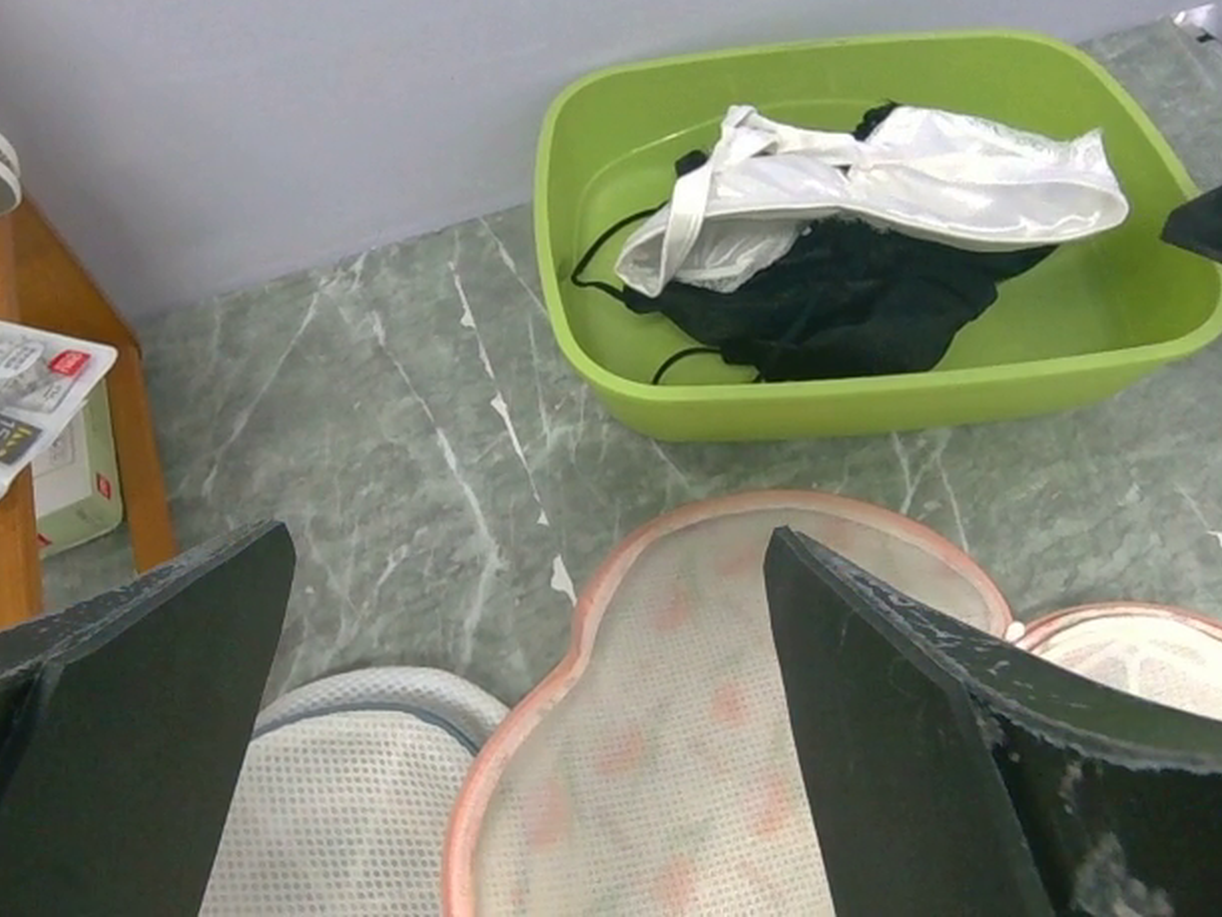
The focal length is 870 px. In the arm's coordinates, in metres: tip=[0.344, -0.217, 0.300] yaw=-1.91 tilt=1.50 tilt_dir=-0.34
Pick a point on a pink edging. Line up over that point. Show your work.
Pink edging: at (835, 506)
Spot straight below the gripper: (596, 839)
Gap right in the picture ≈ 0.130 m
Gap up in the picture ≈ 0.167 m
Picture right, in the arm's axes = (cos(yaw), sin(yaw)) = (cos(-1.91), sin(-1.91)) = (-0.333, -0.943)
Picture up, in the arm's axes = (-sin(yaw), cos(yaw)) = (0.943, -0.333)
Move = gap right × picture right + gap up × picture up = 0.130 × (-0.333, -0.943) + 0.167 × (0.943, -0.333) = (0.114, -0.178) m
Target = tip + move = (0.344, -0.217) + (0.114, -0.178) = (0.458, -0.395) m
Distance to move = √(0.114² + (-0.178)²) = 0.211 m
Lined up before the move (within 0.02 m)? 0.211 ≥ 0.02, so no
